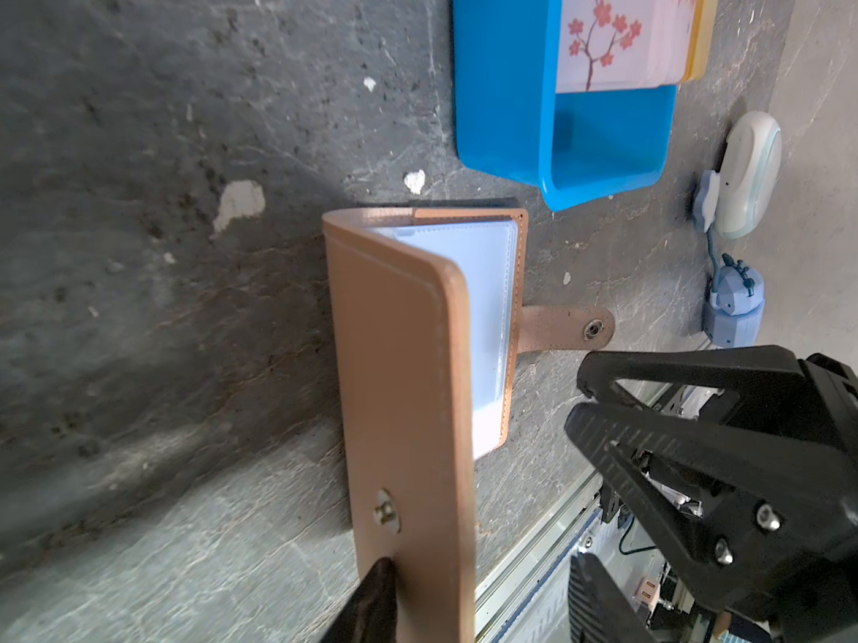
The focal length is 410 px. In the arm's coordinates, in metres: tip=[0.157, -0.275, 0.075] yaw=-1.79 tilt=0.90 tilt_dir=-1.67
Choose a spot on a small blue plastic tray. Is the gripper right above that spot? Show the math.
Small blue plastic tray: pixel (531, 151)
Spot straight below the gripper: (335, 472)
Gap right in the picture ≈ 0.044 m
Gap up in the picture ≈ 0.088 m
Picture right, in the arm's axes = (cos(yaw), sin(yaw)) = (cos(-1.79), sin(-1.79)) = (-0.217, -0.976)
Picture up, in the arm's axes = (-sin(yaw), cos(yaw)) = (0.976, -0.217)
Move = gap right · picture right + gap up · picture up = 0.044 · (-0.217, -0.976) + 0.088 · (0.976, -0.217) = (0.076, -0.062) m
Goal = tip + move = (0.157, -0.275) + (0.076, -0.062) = (0.233, -0.337) m
Length of the move = √(0.076² + (-0.062)²) = 0.098 m
Lined up (within 0.02 m)? 0.098 ≥ 0.02, so no
